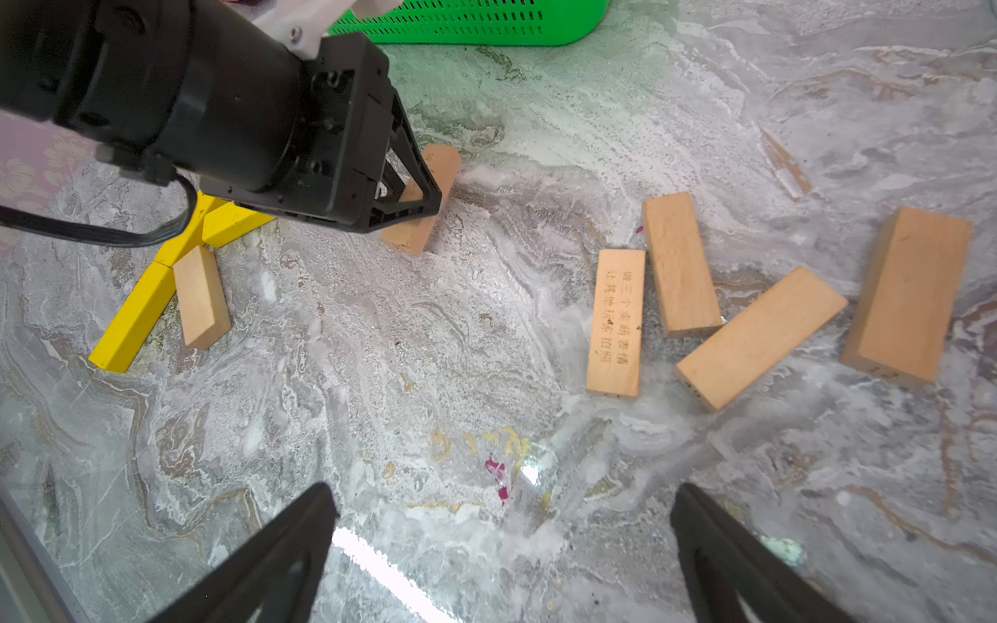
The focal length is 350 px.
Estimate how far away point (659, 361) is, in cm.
18.5
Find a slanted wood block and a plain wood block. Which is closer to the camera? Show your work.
Slanted wood block: at (618, 314), depth ≈ 18.5 cm
Plain wood block: at (777, 323), depth ≈ 16.2 cm
Depths: 16.2 < 18.5
Closer to the camera: plain wood block
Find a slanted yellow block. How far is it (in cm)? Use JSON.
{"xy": [112, 355], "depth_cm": 29.1}
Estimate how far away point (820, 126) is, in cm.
20.3
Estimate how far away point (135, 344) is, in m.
0.302
